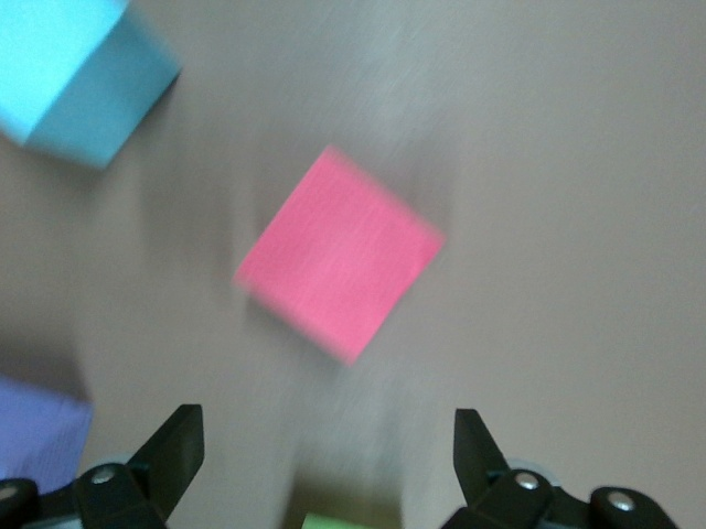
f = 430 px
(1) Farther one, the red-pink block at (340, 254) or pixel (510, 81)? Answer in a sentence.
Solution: In terms of distance to the camera, between the red-pink block at (340, 254) and pixel (510, 81) the larger belongs to pixel (510, 81).
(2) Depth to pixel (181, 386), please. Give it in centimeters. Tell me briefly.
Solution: The z-distance from the camera to pixel (181, 386) is 23.0cm.
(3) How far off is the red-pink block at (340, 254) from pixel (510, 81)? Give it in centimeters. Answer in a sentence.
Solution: As the crow flies, pixel (510, 81) to the red-pink block at (340, 254) is 13.8cm.
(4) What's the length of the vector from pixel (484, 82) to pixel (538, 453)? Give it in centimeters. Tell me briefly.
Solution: The Euclidean distance from pixel (484, 82) to pixel (538, 453) measures 21.0cm.
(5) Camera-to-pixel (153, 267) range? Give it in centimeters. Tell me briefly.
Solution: Pixel (153, 267) appears at a camera distance of 22.2cm.
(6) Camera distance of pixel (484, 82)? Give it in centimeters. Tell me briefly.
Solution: The distance between the lens and pixel (484, 82) is 22.2cm.
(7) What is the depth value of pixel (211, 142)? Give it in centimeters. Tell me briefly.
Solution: Pixel (211, 142) has a depth from the camera of 21.7cm.
